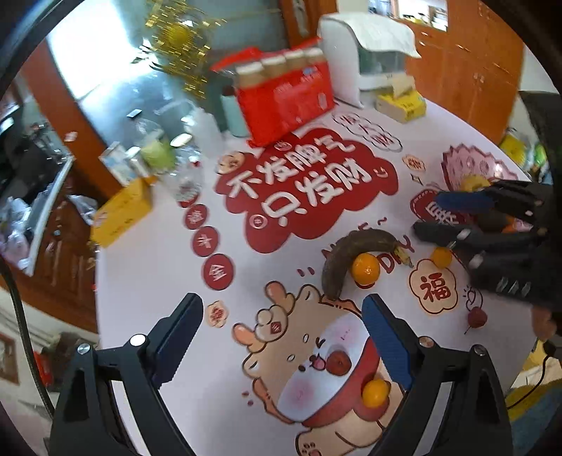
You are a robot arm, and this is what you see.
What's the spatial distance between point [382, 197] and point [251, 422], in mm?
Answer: 403 millimeters
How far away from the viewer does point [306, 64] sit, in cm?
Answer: 38.7 centimeters
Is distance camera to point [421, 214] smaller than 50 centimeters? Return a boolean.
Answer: true
